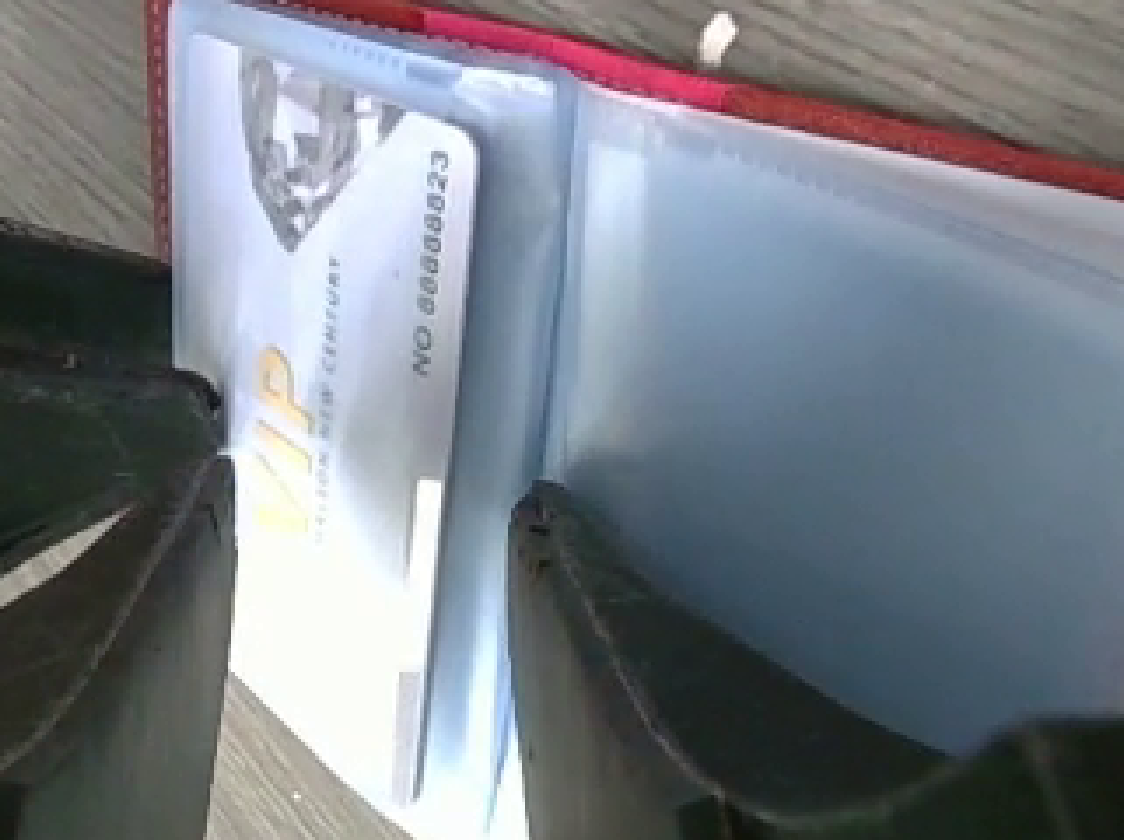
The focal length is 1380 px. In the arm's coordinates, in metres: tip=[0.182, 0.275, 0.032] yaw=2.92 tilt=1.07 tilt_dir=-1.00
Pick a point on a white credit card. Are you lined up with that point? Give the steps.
White credit card: pixel (320, 194)
Going straight down, the gripper lands at: (406, 490)
Gap right in the picture ≈ -0.011 m
Gap up in the picture ≈ 0.031 m
Picture right, in the arm's axes = (cos(yaw), sin(yaw)) = (cos(2.92), sin(2.92)) = (-0.976, 0.220)
Picture up, in the arm's axes = (-sin(yaw), cos(yaw)) = (-0.220, -0.976)
Move = gap right × picture right + gap up × picture up = -0.011 × (-0.976, 0.220) + 0.031 × (-0.220, -0.976) = (0.004, -0.033) m
Goal = tip + move = (0.182, 0.275) + (0.004, -0.033) = (0.186, 0.242) m
Length of the move = √(0.004² + (-0.033)²) = 0.033 m
Lined up (within 0.02 m)? 0.033 ≥ 0.02, so no
